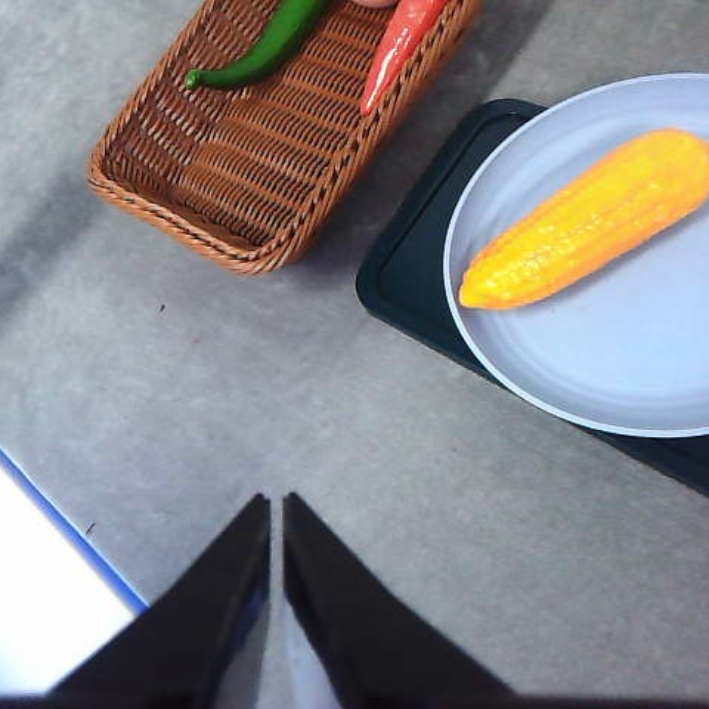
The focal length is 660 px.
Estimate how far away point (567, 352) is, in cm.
34.7
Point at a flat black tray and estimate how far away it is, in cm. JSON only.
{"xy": [409, 281], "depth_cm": 40.4}
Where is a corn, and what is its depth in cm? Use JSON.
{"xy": [590, 217], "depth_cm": 32.4}
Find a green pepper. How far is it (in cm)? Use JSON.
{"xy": [259, 52], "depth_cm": 48.6}
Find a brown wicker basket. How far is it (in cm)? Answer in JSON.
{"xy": [276, 126], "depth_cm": 48.2}
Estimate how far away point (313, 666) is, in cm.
8.5
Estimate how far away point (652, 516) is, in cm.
31.2
